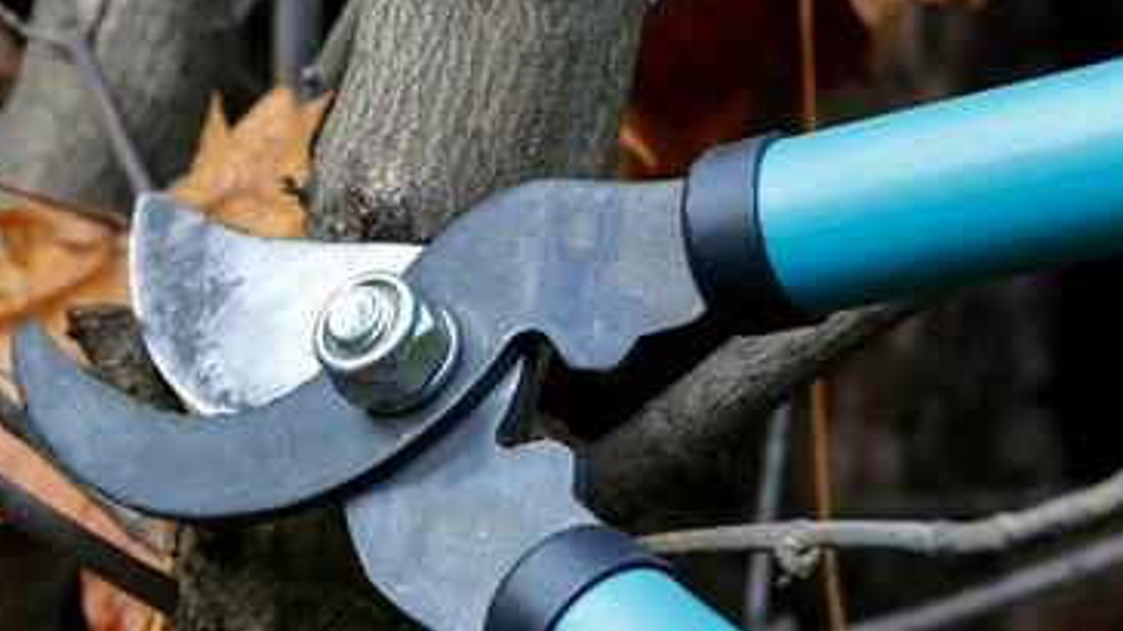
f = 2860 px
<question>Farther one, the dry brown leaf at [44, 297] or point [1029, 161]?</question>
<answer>The dry brown leaf at [44, 297]</answer>
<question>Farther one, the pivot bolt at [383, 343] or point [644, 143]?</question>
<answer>Point [644, 143]</answer>
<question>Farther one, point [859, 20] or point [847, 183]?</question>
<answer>Point [859, 20]</answer>
